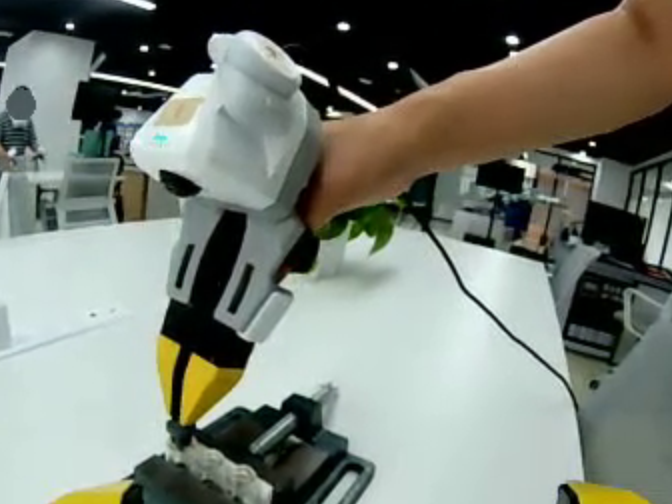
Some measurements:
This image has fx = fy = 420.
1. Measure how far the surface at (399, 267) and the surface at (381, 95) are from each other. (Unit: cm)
Around 555.0 cm.
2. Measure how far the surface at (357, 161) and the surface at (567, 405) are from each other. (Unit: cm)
Around 44.3 cm.
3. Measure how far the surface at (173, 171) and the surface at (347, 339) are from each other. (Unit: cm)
Around 44.5 cm.
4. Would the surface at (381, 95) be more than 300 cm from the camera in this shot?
Yes.
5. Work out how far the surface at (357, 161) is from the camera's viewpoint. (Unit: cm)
Around 22.1 cm.
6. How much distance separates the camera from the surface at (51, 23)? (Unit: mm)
Around 4144 mm.
